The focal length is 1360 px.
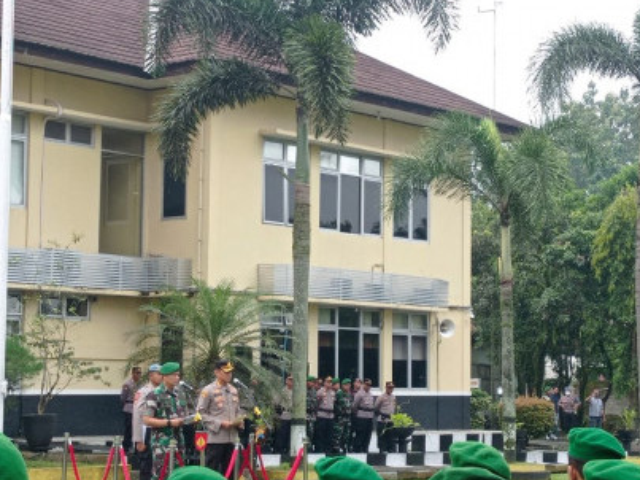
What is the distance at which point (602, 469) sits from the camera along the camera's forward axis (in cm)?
442

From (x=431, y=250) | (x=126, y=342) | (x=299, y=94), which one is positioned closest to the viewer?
(x=299, y=94)

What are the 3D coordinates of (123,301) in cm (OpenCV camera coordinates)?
(-419, 130, 2902)

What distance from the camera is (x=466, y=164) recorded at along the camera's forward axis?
26331 millimetres

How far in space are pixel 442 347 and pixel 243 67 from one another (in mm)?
12621

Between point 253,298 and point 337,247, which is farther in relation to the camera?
point 337,247

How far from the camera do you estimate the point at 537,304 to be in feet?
143

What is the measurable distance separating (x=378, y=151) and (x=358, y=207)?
1.48 m

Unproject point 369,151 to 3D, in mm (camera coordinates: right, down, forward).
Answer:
(1183, -2117, 32690)

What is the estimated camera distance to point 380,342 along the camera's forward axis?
33.1 meters

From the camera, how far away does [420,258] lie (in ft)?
112

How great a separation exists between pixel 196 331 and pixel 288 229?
21.1 ft

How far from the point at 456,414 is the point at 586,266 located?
10959 millimetres

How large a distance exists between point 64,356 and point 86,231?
587 cm

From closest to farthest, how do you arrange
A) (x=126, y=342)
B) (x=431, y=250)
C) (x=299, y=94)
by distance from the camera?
1. (x=299, y=94)
2. (x=126, y=342)
3. (x=431, y=250)

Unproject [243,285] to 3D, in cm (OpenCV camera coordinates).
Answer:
(-164, 97, 2935)

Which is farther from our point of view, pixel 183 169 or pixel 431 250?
pixel 431 250

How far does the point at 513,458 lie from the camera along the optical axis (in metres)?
26.1

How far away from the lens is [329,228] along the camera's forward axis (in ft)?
104

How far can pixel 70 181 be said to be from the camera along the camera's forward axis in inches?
1108

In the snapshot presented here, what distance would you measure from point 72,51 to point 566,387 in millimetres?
25648

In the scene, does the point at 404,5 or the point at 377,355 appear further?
the point at 377,355

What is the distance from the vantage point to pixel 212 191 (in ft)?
94.2
